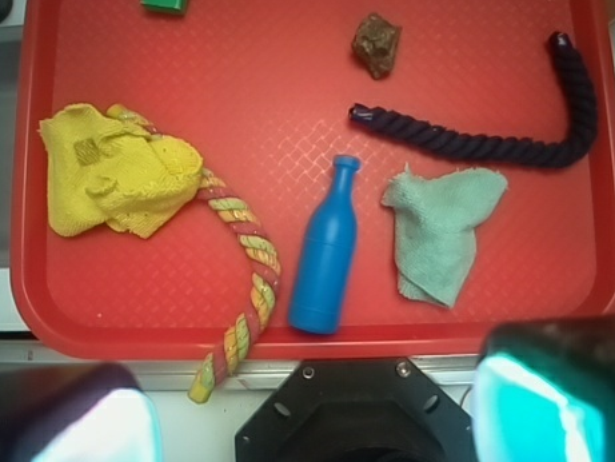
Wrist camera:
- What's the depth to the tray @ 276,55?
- 31.5 cm, roughly.
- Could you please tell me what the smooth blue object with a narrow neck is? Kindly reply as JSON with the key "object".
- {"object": "bottle"}
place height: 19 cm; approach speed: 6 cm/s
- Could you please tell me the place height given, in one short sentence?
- The place height is 19 cm.
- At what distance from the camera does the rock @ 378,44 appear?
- Close to 29.9 cm.
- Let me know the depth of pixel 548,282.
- 29.8 cm from the camera.
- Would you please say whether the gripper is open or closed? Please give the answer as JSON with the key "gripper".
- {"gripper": "open"}
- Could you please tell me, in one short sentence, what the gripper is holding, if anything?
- The gripper is not holding anything.
